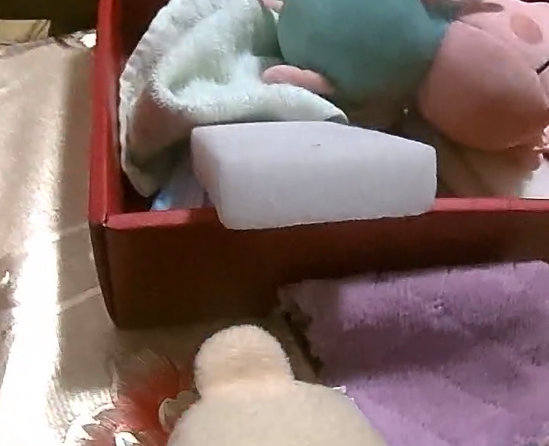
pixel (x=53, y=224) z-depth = 23.8 cm
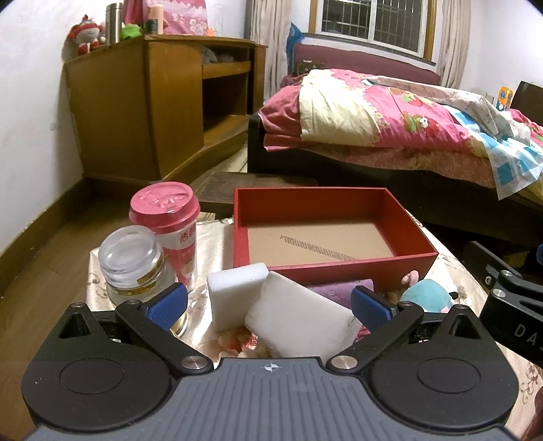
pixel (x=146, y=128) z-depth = 70.6 cm
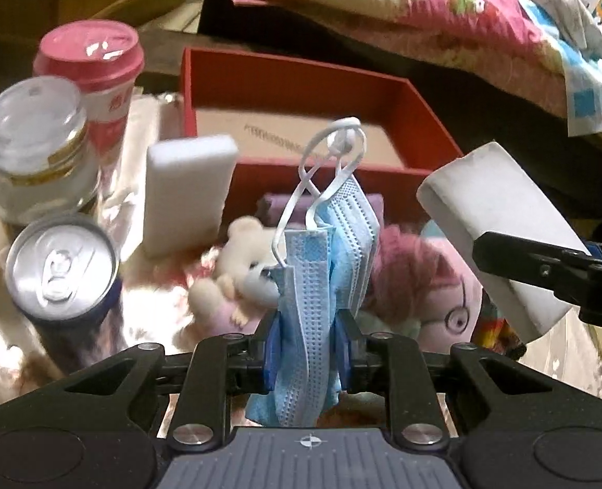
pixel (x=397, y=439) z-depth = 5.9 cm
